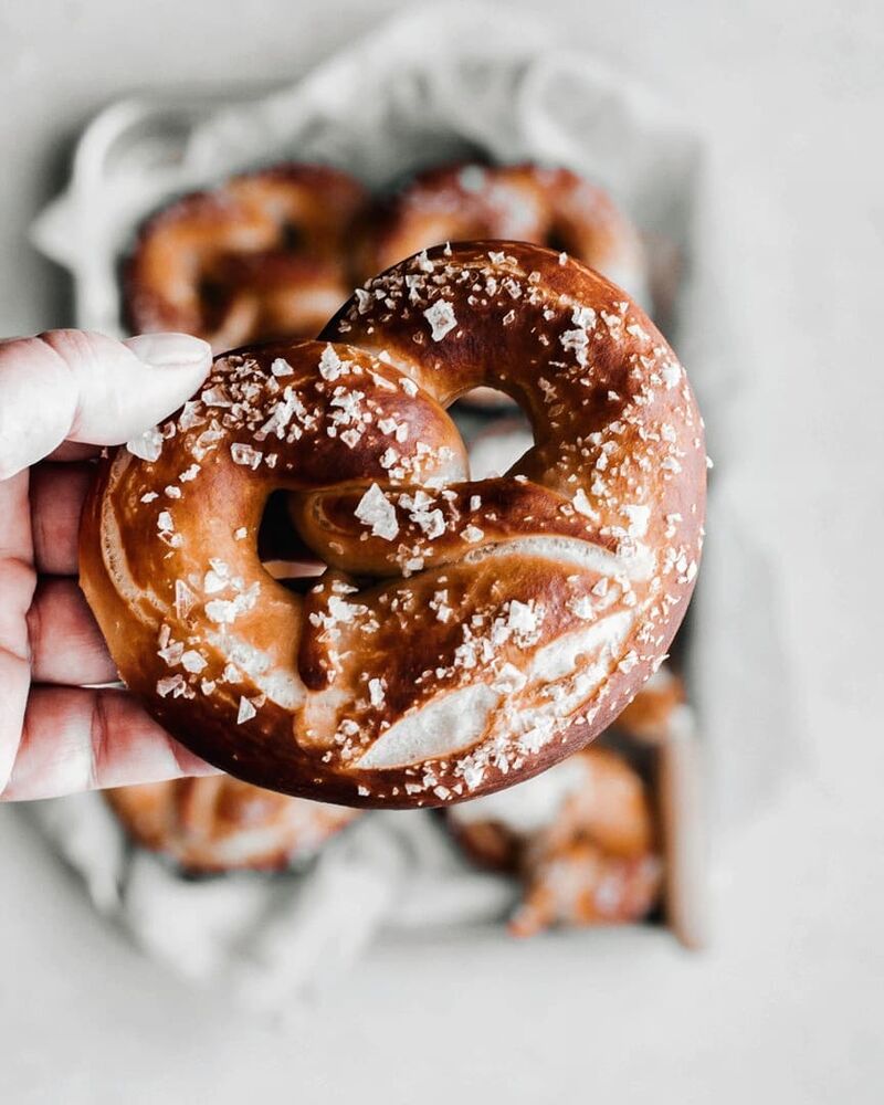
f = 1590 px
How far apart, point to point, are pixel x=77, y=623 and pixel x=274, y=641?
A. 16 cm
B. 8 cm
Answer: B.
How far apart, point to point, are pixel x=583, y=323 and the pretzel knot at x=409, y=538?
A. 5 cm
B. 9 cm
Answer: A.
Estimate the camera's range to pixel x=274, y=641.
A. 30 cm
B. 16 cm
C. 57 cm
Answer: A.
Tell me if pixel x=77, y=623 is farther away than pixel x=583, y=323.
A. No
B. Yes
Answer: B.
